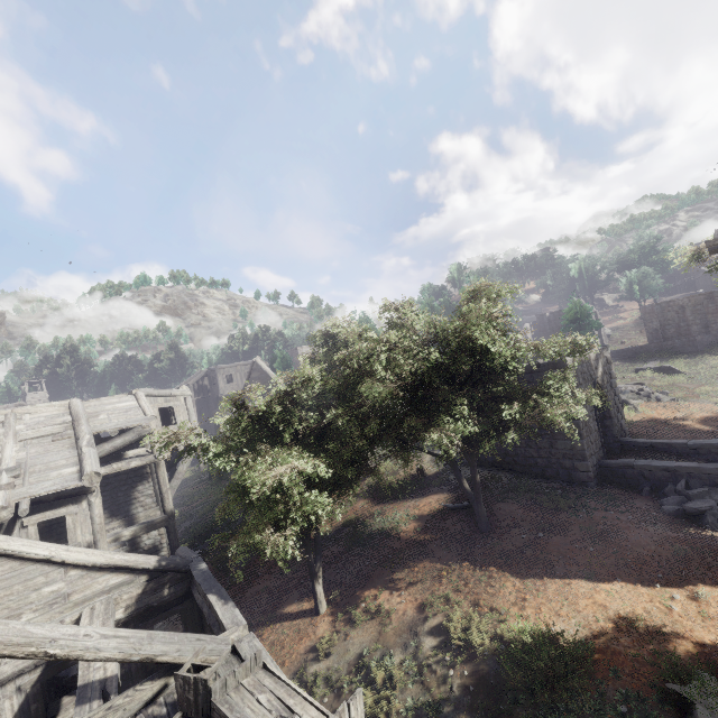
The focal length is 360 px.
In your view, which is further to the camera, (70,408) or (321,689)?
(70,408)

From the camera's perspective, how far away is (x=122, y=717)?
233 inches

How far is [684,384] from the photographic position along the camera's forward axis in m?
27.4

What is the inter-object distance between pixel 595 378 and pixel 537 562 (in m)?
9.70

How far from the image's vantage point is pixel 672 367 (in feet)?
103

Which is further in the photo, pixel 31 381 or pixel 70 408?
pixel 31 381

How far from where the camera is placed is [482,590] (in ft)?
31.8

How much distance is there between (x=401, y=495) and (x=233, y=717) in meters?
12.8

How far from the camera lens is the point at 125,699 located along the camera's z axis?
6.06m

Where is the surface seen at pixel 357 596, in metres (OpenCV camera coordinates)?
(-0.05, 7.49, 11.34)

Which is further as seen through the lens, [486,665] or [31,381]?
[31,381]

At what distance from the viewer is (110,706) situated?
596 cm

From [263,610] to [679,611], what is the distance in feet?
39.4

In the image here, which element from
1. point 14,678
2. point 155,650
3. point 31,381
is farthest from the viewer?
point 31,381

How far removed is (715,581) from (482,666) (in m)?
6.07

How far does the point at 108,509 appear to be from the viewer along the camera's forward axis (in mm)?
16281

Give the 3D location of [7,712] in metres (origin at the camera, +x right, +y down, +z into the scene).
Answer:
(-8.05, 8.10, 8.22)

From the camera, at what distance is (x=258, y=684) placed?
559 centimetres

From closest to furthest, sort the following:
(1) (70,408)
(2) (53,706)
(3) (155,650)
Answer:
1. (3) (155,650)
2. (2) (53,706)
3. (1) (70,408)

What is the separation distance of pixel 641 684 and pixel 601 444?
10.7 meters

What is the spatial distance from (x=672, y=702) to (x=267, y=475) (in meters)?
8.57

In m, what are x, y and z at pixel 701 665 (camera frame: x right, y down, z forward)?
(6.15, 5.51, 6.45)

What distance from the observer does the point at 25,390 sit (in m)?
68.5
